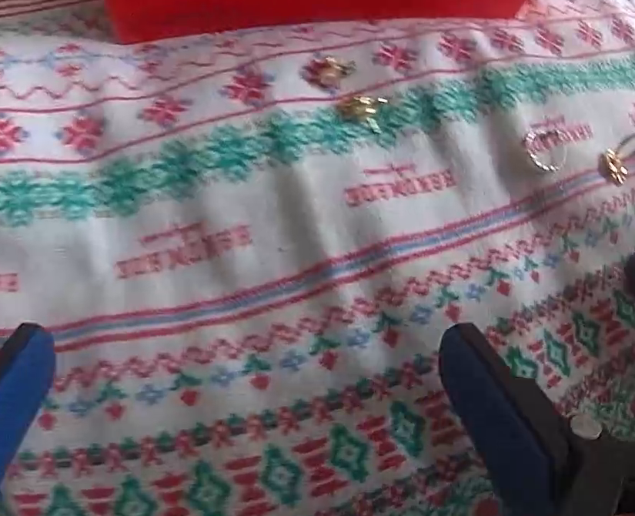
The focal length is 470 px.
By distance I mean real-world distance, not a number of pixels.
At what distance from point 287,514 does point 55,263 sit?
0.092 metres

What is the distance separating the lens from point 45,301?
0.115 metres

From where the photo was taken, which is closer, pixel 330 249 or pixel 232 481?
pixel 232 481

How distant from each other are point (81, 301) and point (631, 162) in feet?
0.683

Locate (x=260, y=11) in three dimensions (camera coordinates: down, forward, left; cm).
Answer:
(-9.1, 15.9, 1.9)

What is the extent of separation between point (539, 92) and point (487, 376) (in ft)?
0.415

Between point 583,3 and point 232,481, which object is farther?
point 583,3

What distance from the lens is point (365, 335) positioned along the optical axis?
131 millimetres

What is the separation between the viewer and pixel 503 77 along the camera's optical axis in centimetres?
16.6

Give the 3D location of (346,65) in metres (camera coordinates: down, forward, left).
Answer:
(-0.068, 0.160, -0.012)

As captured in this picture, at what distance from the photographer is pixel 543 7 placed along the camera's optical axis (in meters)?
0.192

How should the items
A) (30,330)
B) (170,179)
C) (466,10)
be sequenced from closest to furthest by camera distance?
1. (30,330)
2. (170,179)
3. (466,10)

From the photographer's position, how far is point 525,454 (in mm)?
76

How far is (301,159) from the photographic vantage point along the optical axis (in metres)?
0.145

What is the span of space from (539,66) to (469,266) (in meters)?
0.098

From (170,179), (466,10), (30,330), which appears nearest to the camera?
(30,330)

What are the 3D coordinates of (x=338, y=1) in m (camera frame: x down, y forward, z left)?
(-0.097, 0.162, -0.011)

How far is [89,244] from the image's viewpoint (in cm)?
12.5

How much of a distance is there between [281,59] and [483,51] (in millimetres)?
84

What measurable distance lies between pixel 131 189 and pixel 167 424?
71mm

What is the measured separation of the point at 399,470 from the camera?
0.372ft

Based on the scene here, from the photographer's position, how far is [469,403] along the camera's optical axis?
0.329 ft

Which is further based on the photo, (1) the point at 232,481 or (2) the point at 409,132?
(2) the point at 409,132
